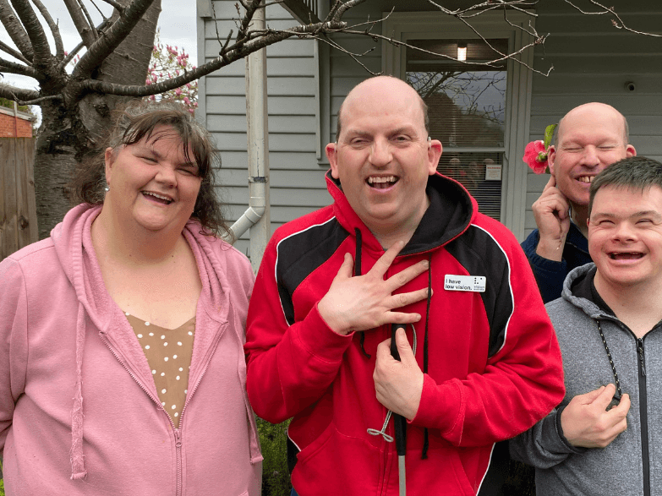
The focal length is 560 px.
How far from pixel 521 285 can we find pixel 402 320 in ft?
1.19

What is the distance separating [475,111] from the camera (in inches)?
217

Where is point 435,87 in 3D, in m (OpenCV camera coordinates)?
(1.06, -1.62, 5.57)

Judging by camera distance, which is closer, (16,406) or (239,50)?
(16,406)

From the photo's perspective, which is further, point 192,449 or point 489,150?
point 489,150

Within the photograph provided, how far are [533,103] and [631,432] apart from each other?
14.4 feet

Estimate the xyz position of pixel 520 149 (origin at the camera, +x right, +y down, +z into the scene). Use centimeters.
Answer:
(185, -96, 536)

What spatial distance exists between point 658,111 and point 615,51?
0.70m

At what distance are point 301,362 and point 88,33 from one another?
211 cm

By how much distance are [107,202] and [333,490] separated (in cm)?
113

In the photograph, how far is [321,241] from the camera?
1.75m

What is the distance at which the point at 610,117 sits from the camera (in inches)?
78.7

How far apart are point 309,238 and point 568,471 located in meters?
1.07

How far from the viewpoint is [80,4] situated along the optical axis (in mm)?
2624

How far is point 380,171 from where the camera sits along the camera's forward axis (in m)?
1.56

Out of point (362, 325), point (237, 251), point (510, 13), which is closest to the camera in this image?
point (362, 325)

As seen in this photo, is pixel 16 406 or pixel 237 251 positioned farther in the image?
pixel 237 251

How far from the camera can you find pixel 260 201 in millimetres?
4399

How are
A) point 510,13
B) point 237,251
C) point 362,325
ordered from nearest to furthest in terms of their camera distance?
point 362,325
point 237,251
point 510,13

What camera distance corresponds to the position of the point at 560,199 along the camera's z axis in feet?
6.73

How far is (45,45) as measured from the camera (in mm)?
2422

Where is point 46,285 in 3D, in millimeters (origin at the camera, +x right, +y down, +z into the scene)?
(-810, 106, 1647)

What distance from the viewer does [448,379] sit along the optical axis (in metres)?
1.58
